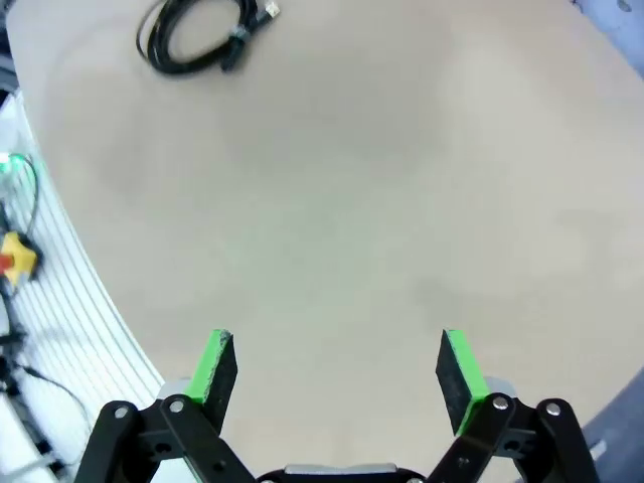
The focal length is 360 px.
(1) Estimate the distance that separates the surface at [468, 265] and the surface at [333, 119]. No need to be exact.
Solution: About 7in, straight-line.
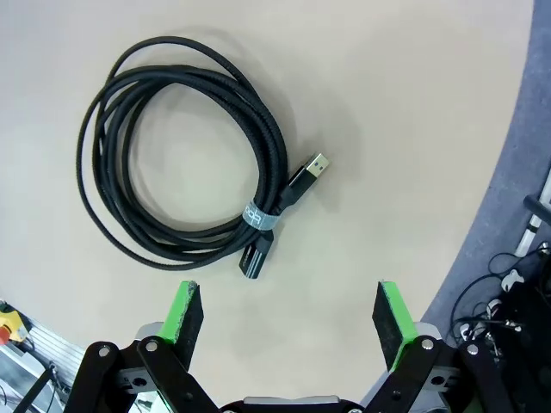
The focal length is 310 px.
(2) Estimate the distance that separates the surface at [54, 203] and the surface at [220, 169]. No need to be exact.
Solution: About 6in, straight-line.
